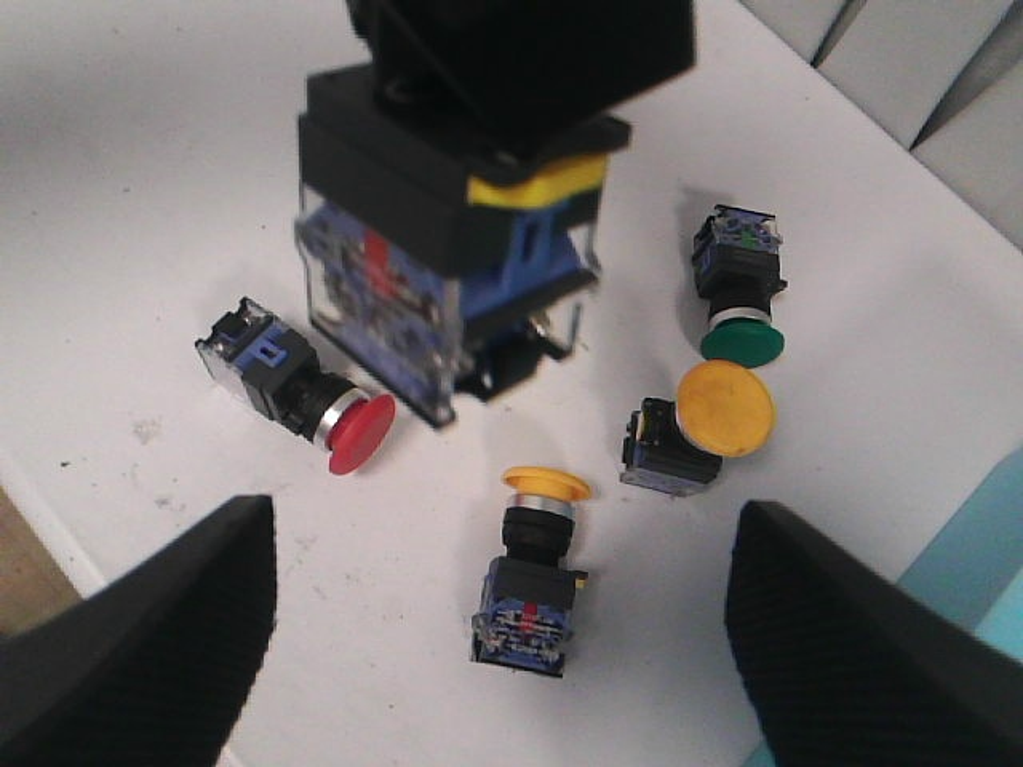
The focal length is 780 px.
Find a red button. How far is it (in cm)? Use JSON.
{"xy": [357, 435], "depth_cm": 30.9}
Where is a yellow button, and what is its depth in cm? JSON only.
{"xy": [726, 406], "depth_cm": 30.2}
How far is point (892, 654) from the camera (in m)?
0.076
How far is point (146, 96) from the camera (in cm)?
40.1
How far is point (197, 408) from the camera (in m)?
0.344
